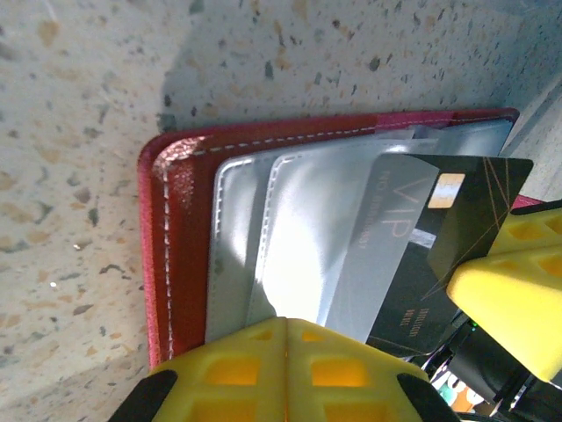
point (296, 86) distance to camera = 66 mm
the dark credit card seen at (457, 228) depth estimate = 107 mm
camera-nearest of point (492, 273) and point (296, 137) = point (296, 137)
range to point (114, 113) = 47 mm
point (546, 357) camera range = 103 mm
farther target (point (351, 349), point (392, 129)) = point (392, 129)
est. distance the dark credit card seen at (457, 228) to point (296, 86) = 73 mm
point (392, 129) distance from point (351, 349) = 57 mm
